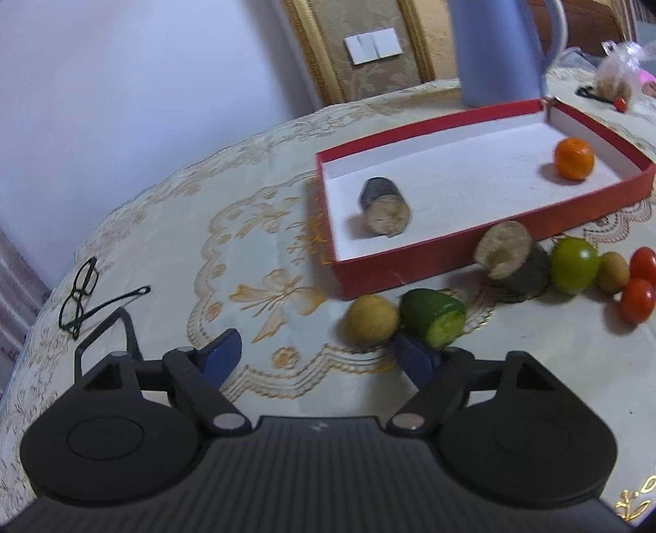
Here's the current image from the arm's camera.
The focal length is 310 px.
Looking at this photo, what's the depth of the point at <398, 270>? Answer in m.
The depth is 0.184 m.

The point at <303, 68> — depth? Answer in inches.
30.2 in or so.

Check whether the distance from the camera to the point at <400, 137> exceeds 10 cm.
yep

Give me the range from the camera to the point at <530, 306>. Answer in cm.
About 14.8 cm from the camera.

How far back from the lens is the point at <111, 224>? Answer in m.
That's 0.560 m.

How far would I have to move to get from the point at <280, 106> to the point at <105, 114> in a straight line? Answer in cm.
Roughly 55.5 cm.

